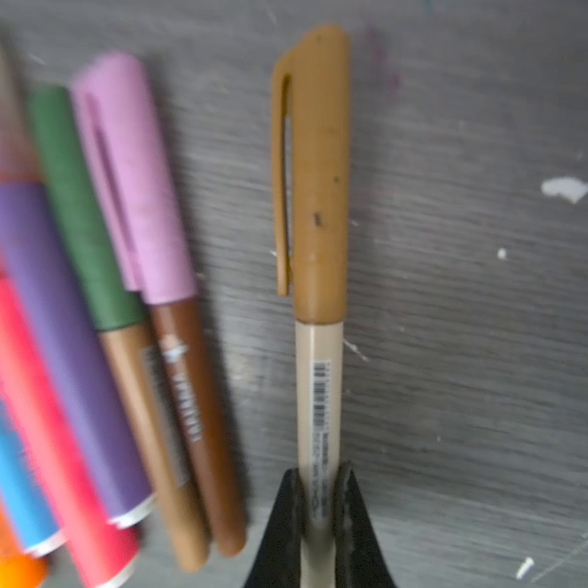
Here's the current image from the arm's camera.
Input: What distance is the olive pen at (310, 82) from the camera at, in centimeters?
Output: About 6.8 cm
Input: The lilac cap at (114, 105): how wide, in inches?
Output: About 0.8 in
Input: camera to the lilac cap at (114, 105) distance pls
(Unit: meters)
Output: About 0.080 m
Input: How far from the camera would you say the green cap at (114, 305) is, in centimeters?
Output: About 9.1 cm
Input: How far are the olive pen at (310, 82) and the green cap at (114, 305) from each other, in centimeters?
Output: About 7.3 cm
